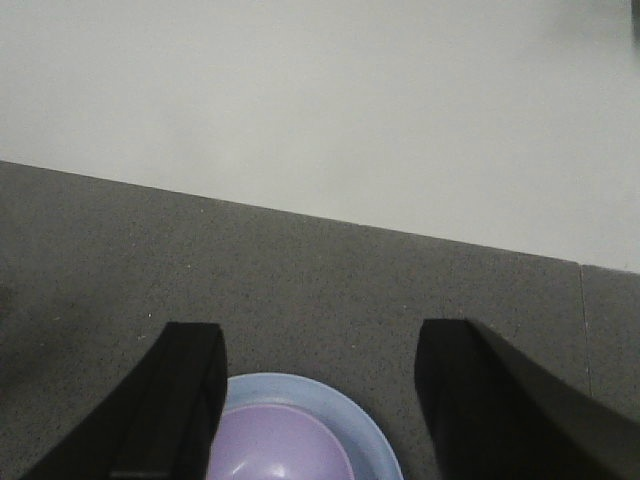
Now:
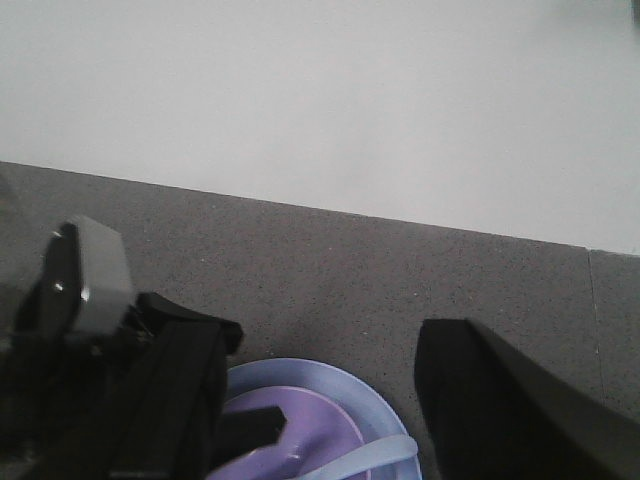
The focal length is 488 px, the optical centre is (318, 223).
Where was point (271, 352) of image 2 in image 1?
[256, 365]
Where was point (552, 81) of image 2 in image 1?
[548, 94]
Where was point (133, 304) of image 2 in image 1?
moved
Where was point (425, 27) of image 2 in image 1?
[421, 36]
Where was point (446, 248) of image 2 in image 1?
[437, 259]
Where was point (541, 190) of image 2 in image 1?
[534, 203]
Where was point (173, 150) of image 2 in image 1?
[161, 151]
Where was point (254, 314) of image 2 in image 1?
[240, 324]
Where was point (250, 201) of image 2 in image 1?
[239, 206]
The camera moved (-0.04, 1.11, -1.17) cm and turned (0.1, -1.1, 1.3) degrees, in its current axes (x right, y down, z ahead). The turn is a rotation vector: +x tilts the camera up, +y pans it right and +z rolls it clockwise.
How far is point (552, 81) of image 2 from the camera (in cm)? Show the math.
Same point in image 1: (548, 94)
Lens distortion: small
Corrected for the turn = (548, 94) rotated by (-0.1, 1.1, -1.3) degrees = (556, 88)
Disparity in y = 88 - 81 = 7 px, too small to triangulate
Estimated depth ~ 51.3 cm
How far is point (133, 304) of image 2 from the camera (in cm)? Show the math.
Same point in image 1: it moved, so can't triangulate
Estimated depth ~ 23.4 cm
